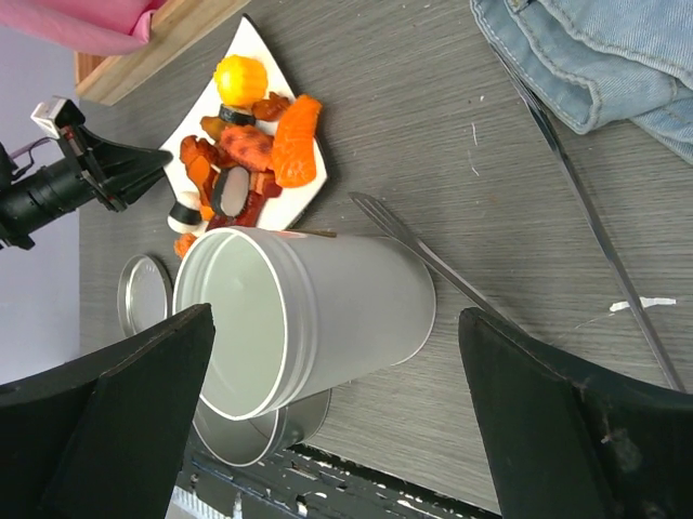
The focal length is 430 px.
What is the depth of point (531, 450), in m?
0.09
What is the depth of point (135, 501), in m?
0.10
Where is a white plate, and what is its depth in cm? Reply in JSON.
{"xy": [283, 211], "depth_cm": 39.7}
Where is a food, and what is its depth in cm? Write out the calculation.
Position in the image: (292, 150)
Edge pixels: (292, 188), (298, 97)
Apparent span = √((298 - 292)² + (188 - 97)²) = 91 px
Physical span ≈ 8.0 cm
Depth = focal length × physical span / apparent span = 430 × 8.0 / 91 = 37.8 cm
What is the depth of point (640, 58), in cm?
21.0
